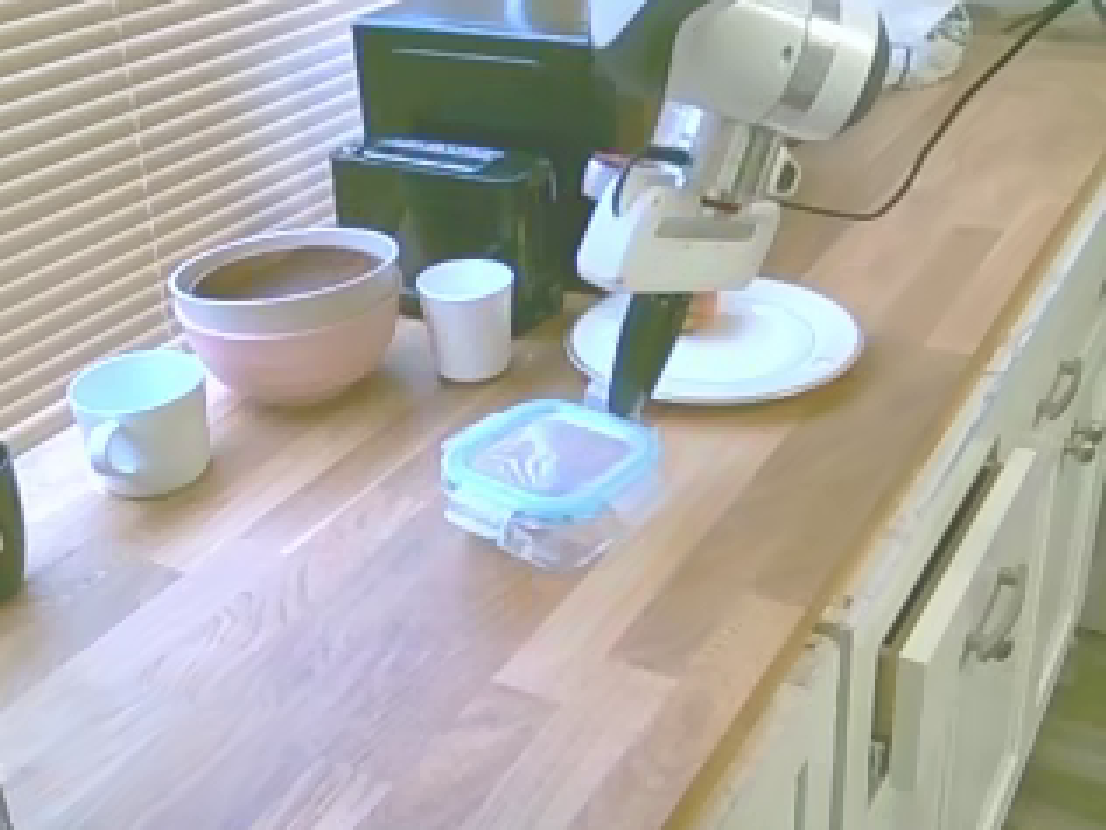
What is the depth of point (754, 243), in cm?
100.4
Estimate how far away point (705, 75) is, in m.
0.789
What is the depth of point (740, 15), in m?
0.778
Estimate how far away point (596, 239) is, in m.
0.883
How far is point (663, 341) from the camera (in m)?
0.973
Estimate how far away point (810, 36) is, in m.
0.789
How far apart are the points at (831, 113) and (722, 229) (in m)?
0.168
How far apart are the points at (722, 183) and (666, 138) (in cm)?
4.8
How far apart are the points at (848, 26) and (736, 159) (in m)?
0.130
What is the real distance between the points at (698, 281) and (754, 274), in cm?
7.8
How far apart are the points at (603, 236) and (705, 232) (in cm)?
10.0
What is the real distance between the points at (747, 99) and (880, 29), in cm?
8.9
